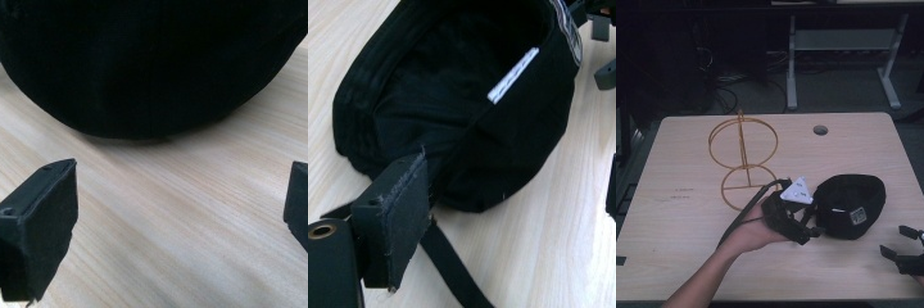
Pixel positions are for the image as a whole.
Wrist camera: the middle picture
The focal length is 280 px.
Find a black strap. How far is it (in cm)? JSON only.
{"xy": [453, 269], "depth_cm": 17.2}
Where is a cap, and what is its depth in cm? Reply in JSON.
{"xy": [466, 102], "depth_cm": 27.3}
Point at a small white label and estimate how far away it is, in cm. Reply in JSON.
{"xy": [513, 76], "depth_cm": 14.4}
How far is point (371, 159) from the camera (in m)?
0.226
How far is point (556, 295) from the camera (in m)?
0.191
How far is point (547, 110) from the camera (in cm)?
17.2
